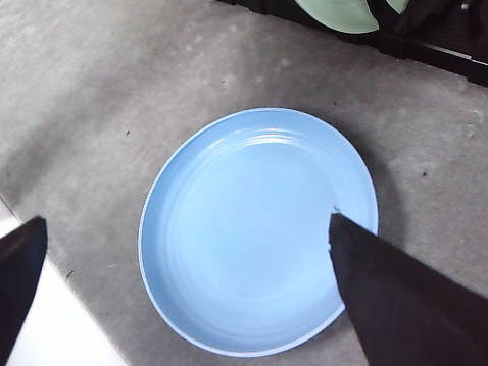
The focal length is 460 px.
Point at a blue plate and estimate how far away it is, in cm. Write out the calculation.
Pixel: (237, 271)
Opposite edges: (205, 347), (304, 114)
Apparent size = sqrt((304 - 205)**2 + (347 - 114)**2) = 253 px
Physical size ~ 19.5 cm
Distance = focal length * physical size / apparent size = 460 * 19.5 / 253 = 35.5 cm
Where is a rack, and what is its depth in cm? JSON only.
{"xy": [450, 29], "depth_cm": 37.0}
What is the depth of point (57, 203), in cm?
51.1
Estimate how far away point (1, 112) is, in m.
0.662
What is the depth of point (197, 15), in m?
0.556
